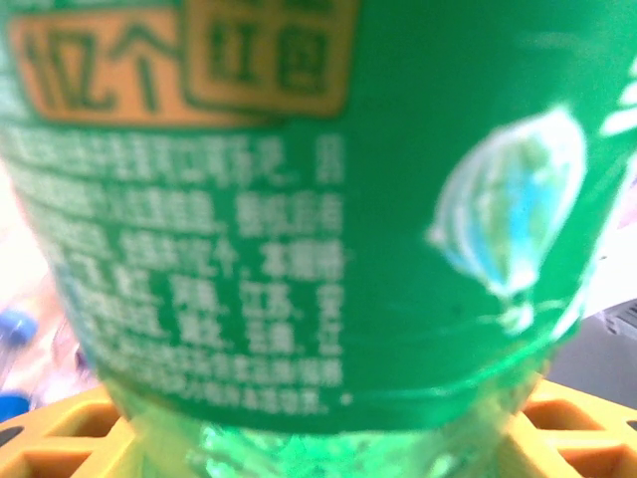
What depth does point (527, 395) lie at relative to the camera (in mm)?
68

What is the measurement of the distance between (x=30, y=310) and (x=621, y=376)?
30.31 inches

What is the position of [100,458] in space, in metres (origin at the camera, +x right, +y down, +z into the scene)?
(-0.032, 0.033, 0.057)

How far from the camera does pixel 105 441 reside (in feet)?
0.195

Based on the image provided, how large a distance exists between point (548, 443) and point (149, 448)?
0.060m

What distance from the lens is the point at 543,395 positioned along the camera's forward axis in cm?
7.0

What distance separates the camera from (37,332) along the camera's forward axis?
0.347 m

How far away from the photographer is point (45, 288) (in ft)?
1.177

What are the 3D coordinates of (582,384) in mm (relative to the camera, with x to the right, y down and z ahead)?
(384, 212, 549)

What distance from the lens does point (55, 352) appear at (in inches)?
13.35

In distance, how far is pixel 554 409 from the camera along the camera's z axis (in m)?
0.066

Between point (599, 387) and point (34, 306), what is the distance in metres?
0.711

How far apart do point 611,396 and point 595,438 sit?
2.097 ft

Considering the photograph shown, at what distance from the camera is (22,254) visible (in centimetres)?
33.9

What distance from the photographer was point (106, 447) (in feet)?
0.190

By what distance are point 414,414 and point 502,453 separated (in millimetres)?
13

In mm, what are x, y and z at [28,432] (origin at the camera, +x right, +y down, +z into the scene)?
(-46, 32, 62)
